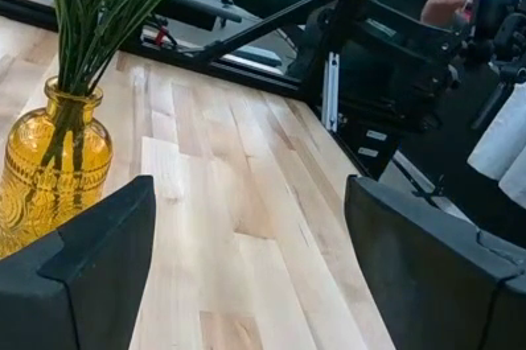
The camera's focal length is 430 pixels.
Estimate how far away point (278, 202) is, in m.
0.469
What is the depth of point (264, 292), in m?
0.341
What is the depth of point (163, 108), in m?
0.583
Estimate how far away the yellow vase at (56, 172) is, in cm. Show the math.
True size ≈ 5.8 cm
Opposite edges: (5, 164), (104, 180)
Apparent size = √((104 − 5)² + (180 − 164)²) = 100 px
Depth = focal length × true size ÷ apparent size = 430 × 5.8 ÷ 100 = 24.9 cm
